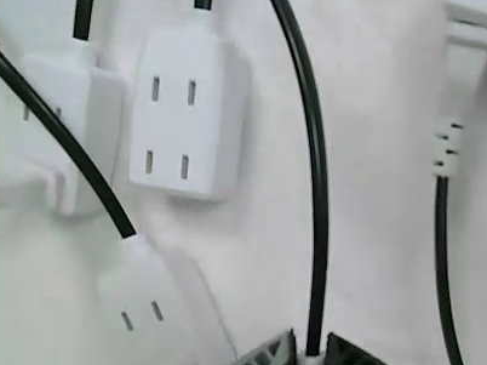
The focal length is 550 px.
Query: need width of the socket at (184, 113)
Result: 3.0 centimeters.
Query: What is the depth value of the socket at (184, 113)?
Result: 14.8 centimeters.
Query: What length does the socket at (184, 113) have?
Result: 4.8 centimeters.
